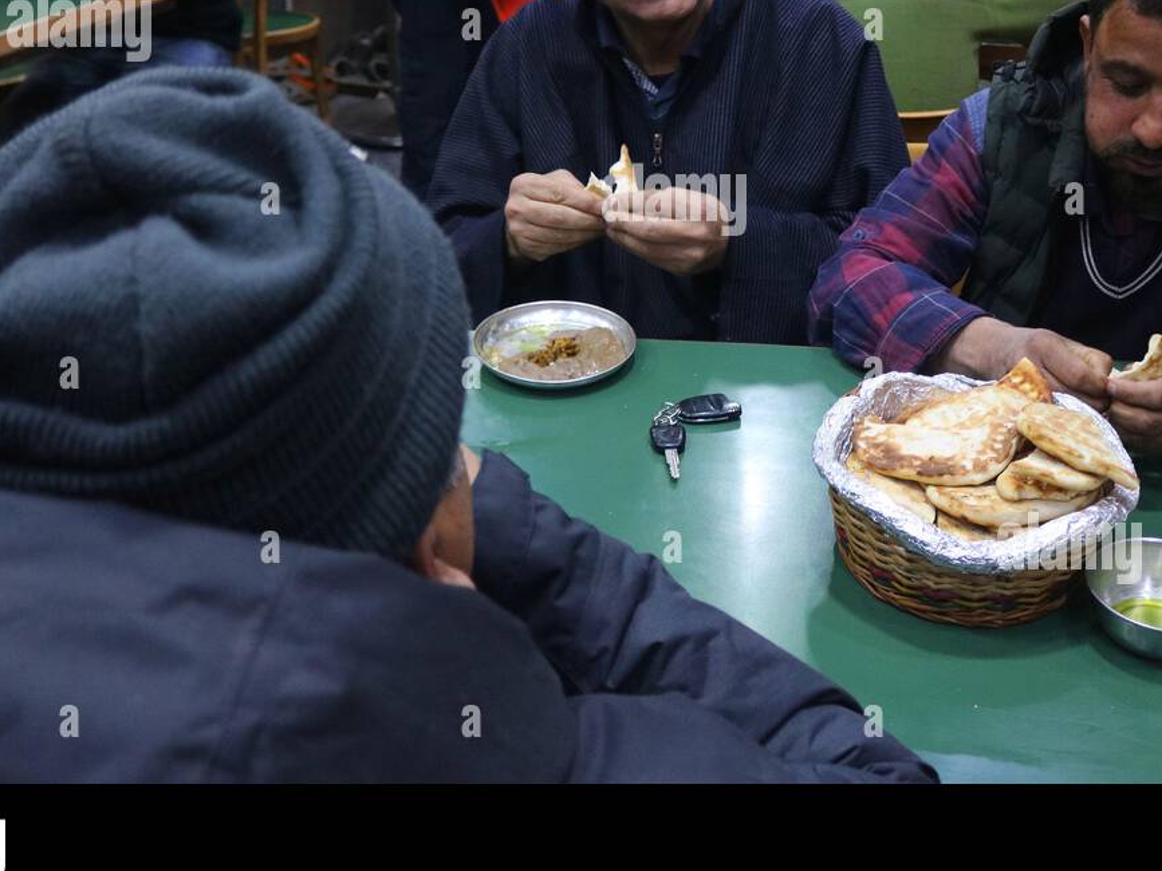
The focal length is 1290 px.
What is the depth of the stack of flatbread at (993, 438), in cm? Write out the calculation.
Endpoints: (881, 496), (1098, 420)
Real span ~ 25.4 cm
Span in pixels = sqrt((1098 - 881)**2 + (496 - 420)**2) = 230 px
Distance from the camera = focal length * real span / span in pixels = 1290 * 25.4 / 230 = 142.5 cm
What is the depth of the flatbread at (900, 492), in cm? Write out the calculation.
Endpoints: (854, 468), (937, 516)
Real span ~ 10.6 cm
Span in pixels = sqrt((937 - 854)**2 + (516 - 468)**2) = 96 px
Distance from the camera = focal length * real span / span in pixels = 1290 * 10.6 / 96 = 142.4 cm
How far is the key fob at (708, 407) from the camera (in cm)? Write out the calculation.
Endpoints: (678, 414), (740, 405)
Real span ~ 8.8 cm
Span in pixels = sqrt((740 - 678)**2 + (414 - 405)**2) = 63 px
Distance from the camera = focal length * real span / span in pixels = 1290 * 8.8 / 63 = 180.2 cm
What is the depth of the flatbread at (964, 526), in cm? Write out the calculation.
Endpoints: (935, 516), (995, 540)
Real span ~ 7.0 cm
Span in pixels = sqrt((995 - 935)**2 + (540 - 516)**2) = 65 px
Distance from the camera = focal length * real span / span in pixels = 1290 * 7.0 / 65 = 138.9 cm
